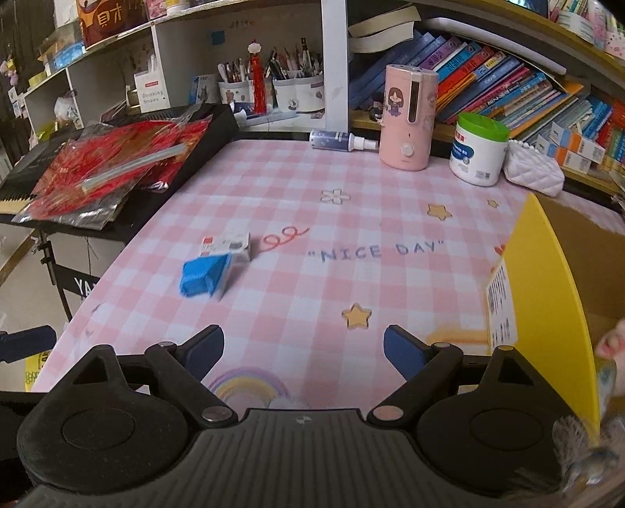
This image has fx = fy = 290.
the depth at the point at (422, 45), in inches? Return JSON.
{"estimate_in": 15.9}
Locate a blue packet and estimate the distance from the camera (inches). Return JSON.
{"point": [205, 276], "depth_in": 10.1}
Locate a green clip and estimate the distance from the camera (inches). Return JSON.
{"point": null, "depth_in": null}
